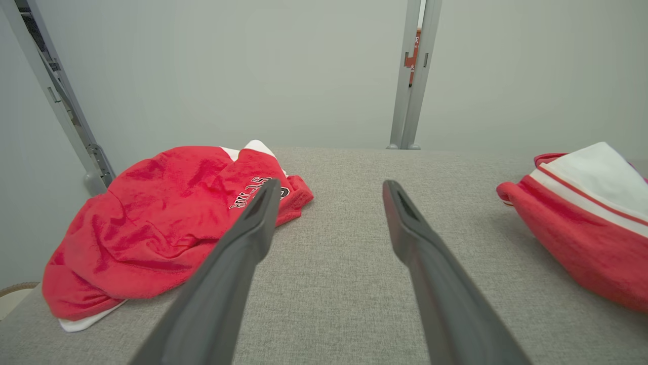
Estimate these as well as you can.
How far does the point at 572,326 sit from the point at 368,313? [centimeters] Return JSON.
=> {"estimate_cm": 15.5}
Which sits in front relative to the camera, the point at 434,88 or the point at 368,313? Return JSON.
=> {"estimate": "point at 368,313"}
What's the depth of the point at 572,326 in this frame? [centimeters] Return JSON.
=> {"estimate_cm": 17.4}
Which has the larger distance to the camera, the point at 174,70 or the point at 339,314? Return JSON.
=> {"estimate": "point at 174,70"}
